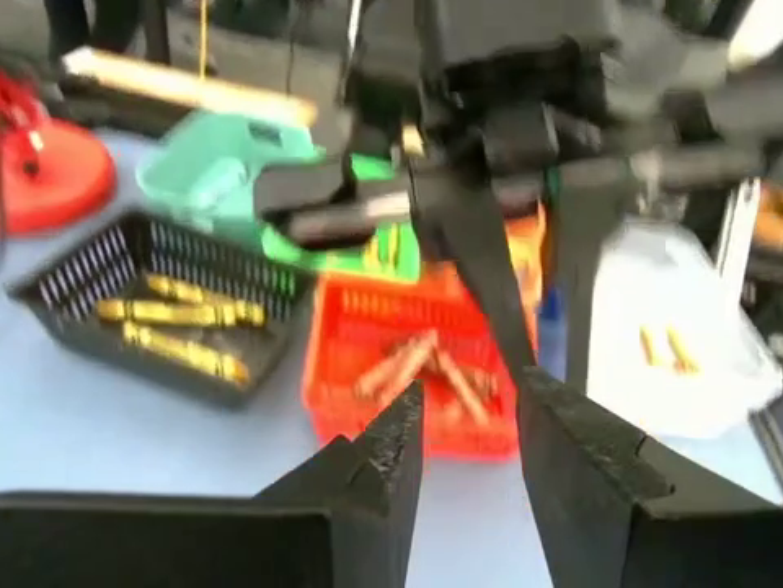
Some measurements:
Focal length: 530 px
Guess how far the black basket at (141,244) is from the lens. [m] Reply in plain English.
About 0.387 m from the camera.
What's the physical length of the black basket at (141,244) (m)? Reply in plain English.
Approximately 0.158 m.
